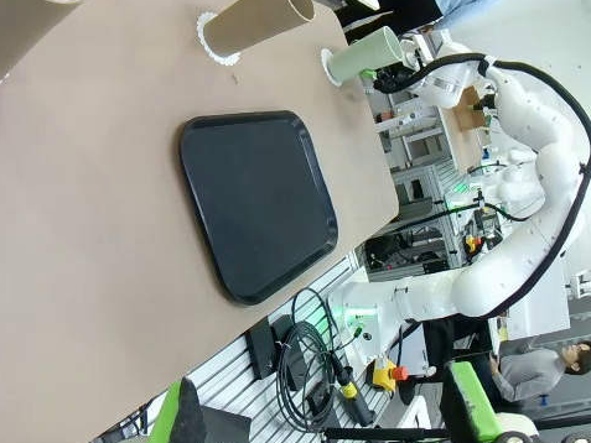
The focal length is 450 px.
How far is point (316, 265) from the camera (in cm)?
77.0
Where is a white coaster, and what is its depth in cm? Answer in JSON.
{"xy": [228, 61], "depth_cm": 67.3}
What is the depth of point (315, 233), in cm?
78.2
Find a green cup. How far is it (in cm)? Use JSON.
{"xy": [377, 51], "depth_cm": 94.5}
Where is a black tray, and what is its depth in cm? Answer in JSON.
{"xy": [250, 163], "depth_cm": 66.6}
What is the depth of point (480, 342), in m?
2.65
